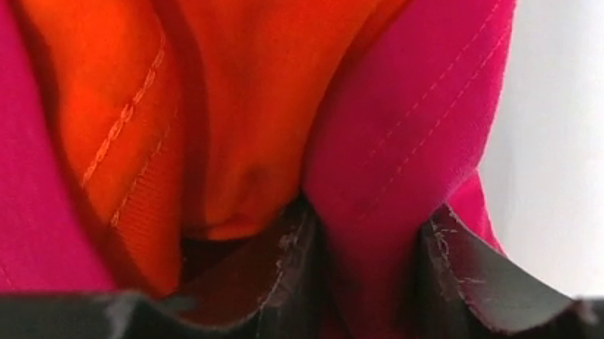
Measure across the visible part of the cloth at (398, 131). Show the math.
Actual span ≈ 3.2 cm
Edges: (316, 123), (484, 140)
Span in pixels = √((484 - 316)² + (140 - 123)²) = 169 px
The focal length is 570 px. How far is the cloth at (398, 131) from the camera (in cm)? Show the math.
Distance = focal length × actual span / span in pixels = 570 × 3.2 / 169 = 10.8 cm
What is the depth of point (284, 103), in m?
0.096
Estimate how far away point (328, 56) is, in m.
0.093
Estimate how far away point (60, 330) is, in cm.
3.3
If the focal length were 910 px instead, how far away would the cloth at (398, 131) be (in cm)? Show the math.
Distance = focal length × actual span / span in pixels = 910 × 3.2 / 169 = 17.2 cm
